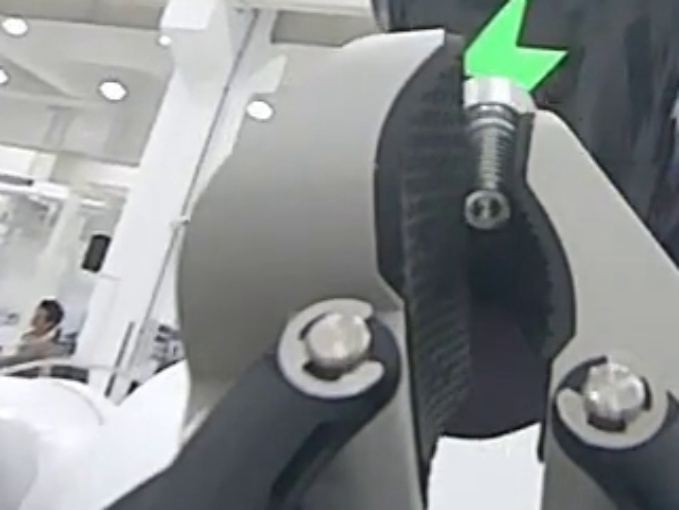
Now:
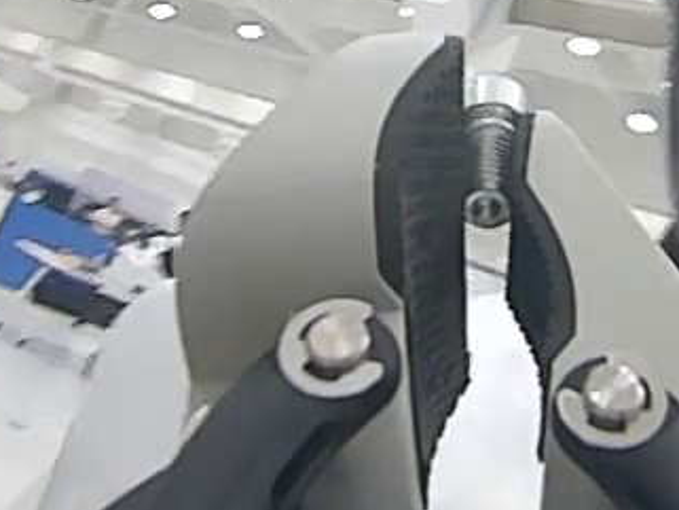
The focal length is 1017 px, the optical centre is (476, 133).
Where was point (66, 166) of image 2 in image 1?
out of view
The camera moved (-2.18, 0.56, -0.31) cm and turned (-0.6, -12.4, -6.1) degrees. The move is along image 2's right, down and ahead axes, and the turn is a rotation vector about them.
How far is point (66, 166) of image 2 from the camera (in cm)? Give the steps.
In image 1: out of view, so can't triangulate
Estimated depth ≈ 703.0 cm
